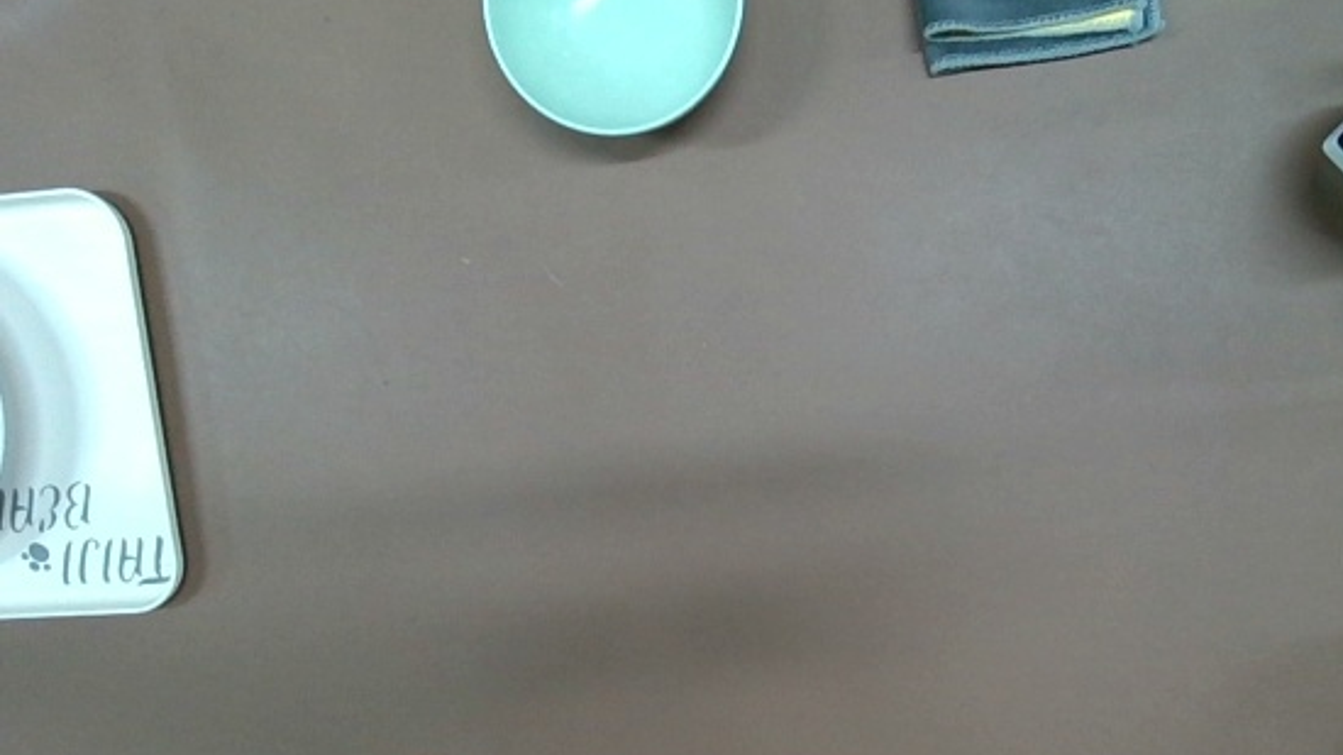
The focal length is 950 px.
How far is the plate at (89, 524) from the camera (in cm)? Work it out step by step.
Real size ≈ 26.7 cm
Edge pixels: (91, 194), (91, 614)
Size in pixels = 614 − 194 = 420 px
Depth = focal length × real size / size in pixels = 950 × 26.7 / 420 = 60.4 cm
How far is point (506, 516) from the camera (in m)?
0.576
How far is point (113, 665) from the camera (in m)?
0.621
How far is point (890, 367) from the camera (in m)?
0.538
